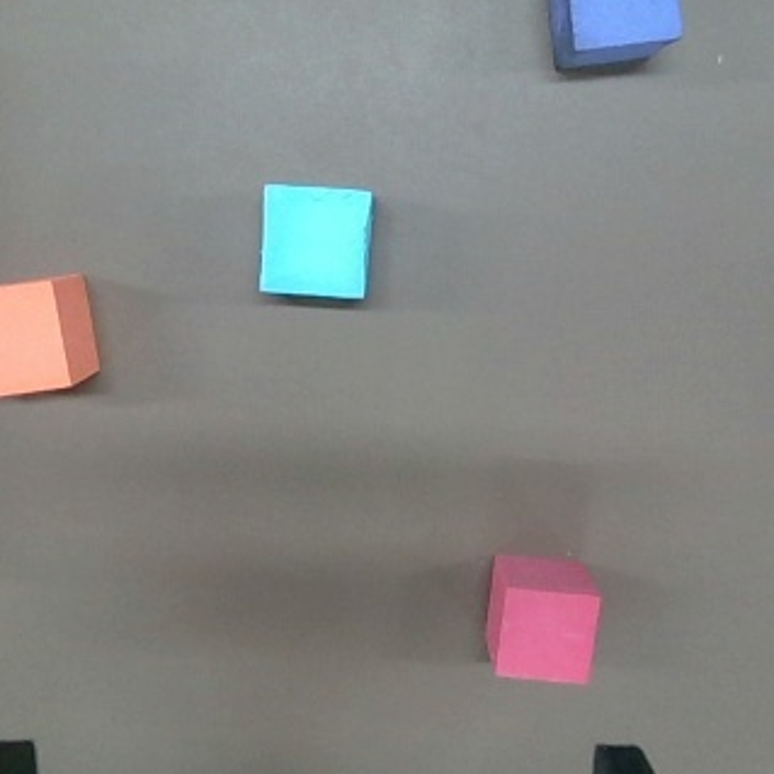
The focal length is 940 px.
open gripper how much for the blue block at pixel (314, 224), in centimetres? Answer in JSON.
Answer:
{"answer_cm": 6}
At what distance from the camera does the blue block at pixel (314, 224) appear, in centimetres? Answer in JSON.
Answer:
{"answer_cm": 52}
